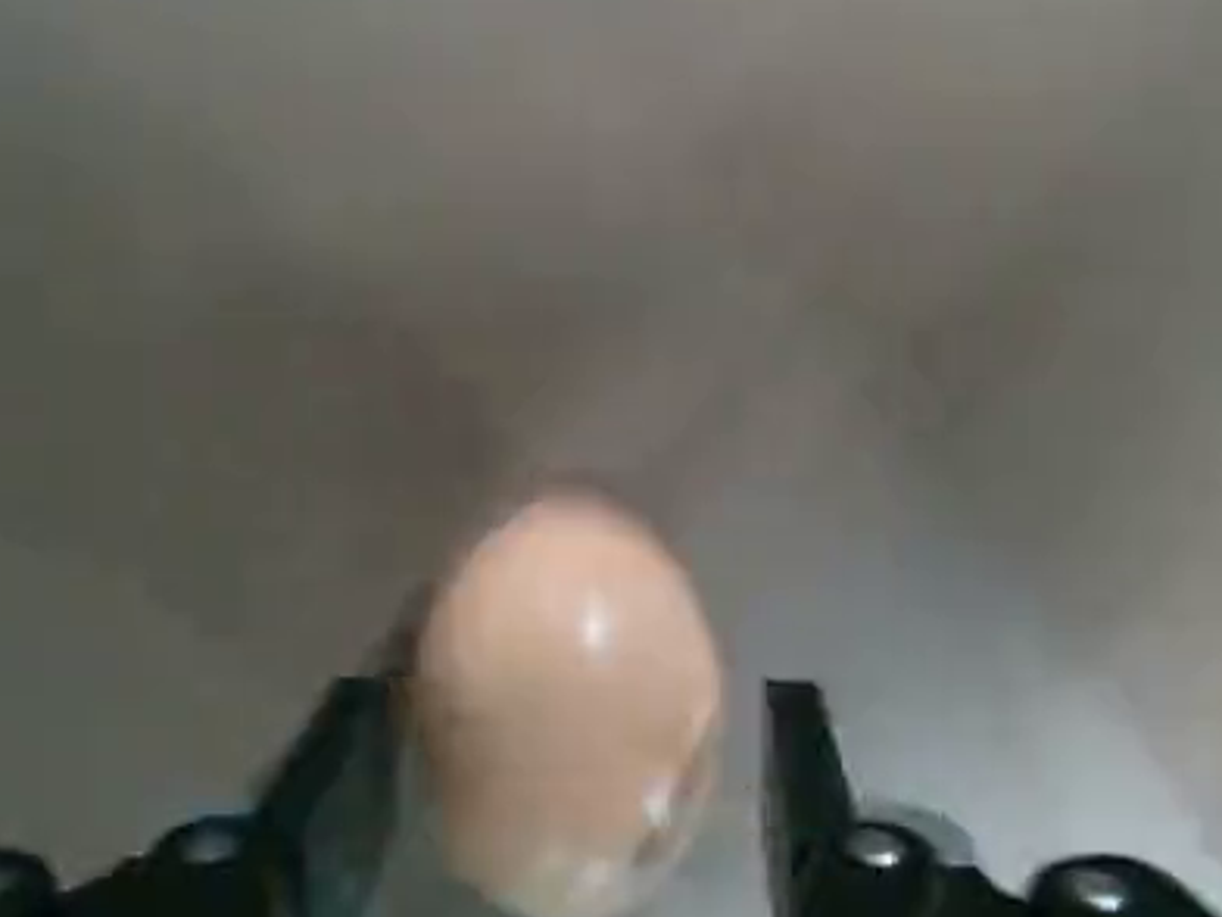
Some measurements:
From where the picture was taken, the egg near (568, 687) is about 13.9 centimetres away.
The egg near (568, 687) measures 3.8 centimetres across.
